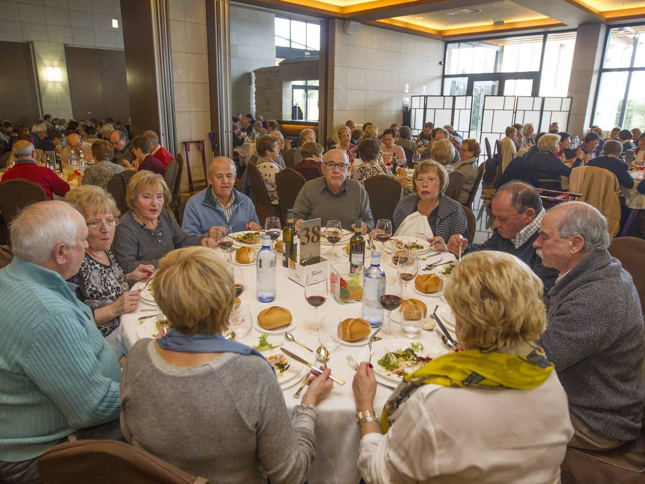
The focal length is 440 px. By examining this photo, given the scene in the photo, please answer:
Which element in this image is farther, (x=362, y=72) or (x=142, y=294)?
(x=362, y=72)

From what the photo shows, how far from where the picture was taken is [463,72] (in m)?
14.2

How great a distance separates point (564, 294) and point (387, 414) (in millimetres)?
892

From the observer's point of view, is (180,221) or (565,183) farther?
(565,183)

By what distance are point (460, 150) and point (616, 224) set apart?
7.11 ft

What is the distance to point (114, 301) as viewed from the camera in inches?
85.5

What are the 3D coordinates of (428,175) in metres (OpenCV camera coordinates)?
(0.74, -0.47, 3.15)

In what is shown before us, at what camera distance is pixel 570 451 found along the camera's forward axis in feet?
5.48

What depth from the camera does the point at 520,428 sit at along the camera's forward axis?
3.59ft

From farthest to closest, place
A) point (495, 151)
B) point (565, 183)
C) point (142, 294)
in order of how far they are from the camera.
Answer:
point (495, 151)
point (565, 183)
point (142, 294)

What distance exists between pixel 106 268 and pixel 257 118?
1386 cm

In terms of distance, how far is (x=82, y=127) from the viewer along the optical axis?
9.36 m

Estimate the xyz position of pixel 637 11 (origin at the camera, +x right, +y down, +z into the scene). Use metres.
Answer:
(7.28, -5.34, 10.49)

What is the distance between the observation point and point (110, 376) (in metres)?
1.55

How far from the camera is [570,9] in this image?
31.6 feet

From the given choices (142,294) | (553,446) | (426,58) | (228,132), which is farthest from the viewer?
(426,58)

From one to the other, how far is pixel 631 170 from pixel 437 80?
837cm

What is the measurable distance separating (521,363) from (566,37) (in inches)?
562

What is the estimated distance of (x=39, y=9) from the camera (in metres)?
11.8

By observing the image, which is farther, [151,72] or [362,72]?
[362,72]

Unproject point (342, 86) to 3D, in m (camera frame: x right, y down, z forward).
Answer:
(0.51, -3.99, 11.36)

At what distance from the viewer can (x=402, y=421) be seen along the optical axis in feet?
3.81

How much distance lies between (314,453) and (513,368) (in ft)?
2.17
